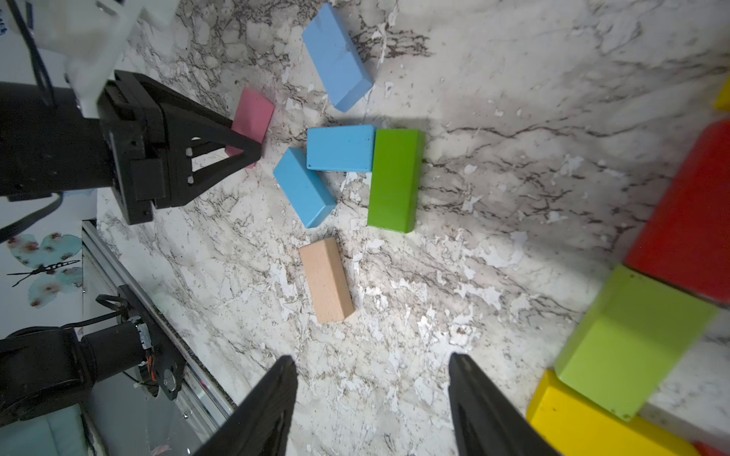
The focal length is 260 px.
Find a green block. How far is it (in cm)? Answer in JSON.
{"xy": [399, 144], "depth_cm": 15.9}
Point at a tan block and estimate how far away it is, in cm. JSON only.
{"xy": [328, 288], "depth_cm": 19.8}
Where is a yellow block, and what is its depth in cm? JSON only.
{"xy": [576, 426], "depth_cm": 12.7}
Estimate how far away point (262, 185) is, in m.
0.25
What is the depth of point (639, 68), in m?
0.12
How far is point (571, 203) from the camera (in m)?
0.13
